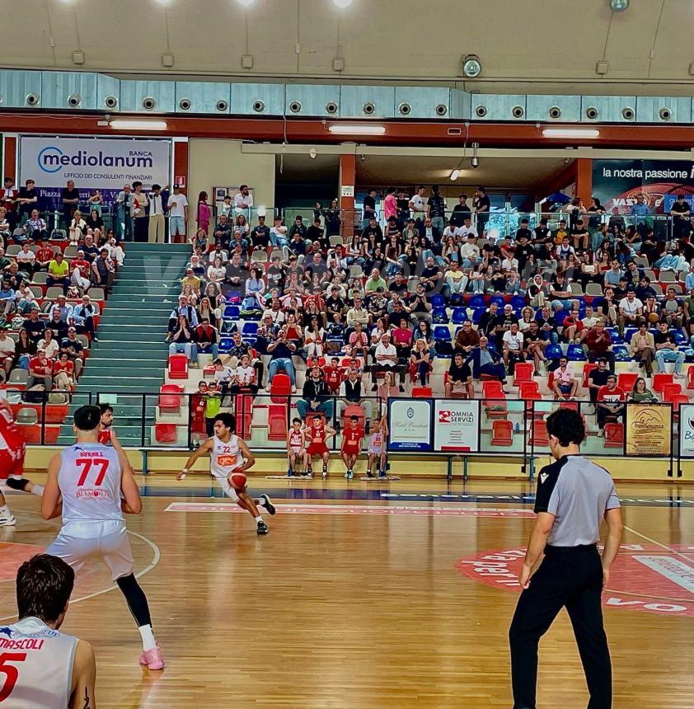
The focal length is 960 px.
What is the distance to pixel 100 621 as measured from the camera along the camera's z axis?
830 cm

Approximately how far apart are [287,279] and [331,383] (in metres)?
5.93

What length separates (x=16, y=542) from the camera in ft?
39.1

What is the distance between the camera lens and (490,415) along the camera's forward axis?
1955 cm

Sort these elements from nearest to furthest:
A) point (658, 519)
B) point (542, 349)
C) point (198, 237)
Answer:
point (658, 519) → point (542, 349) → point (198, 237)

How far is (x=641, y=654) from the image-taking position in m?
7.57

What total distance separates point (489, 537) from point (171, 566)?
457 centimetres

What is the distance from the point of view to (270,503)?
47.8 ft

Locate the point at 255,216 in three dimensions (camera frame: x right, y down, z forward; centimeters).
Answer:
(-272, -412, 2869)

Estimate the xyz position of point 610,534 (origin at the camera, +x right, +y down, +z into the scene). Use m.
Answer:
(1.56, 1.07, 5.70)

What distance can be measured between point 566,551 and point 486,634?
2.80 m

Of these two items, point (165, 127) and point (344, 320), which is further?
point (165, 127)

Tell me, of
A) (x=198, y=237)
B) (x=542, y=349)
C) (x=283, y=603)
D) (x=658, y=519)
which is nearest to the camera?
(x=283, y=603)

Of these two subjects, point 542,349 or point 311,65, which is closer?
point 542,349

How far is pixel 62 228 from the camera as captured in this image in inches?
1116

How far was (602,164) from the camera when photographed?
1318 inches

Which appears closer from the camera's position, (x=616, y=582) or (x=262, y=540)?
(x=616, y=582)

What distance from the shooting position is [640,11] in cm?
2884

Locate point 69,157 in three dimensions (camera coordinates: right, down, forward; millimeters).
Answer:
(-9277, -6575, 32156)

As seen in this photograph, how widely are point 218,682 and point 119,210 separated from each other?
23895mm

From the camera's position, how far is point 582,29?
2959 cm

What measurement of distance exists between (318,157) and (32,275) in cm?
1144

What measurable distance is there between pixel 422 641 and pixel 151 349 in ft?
59.0
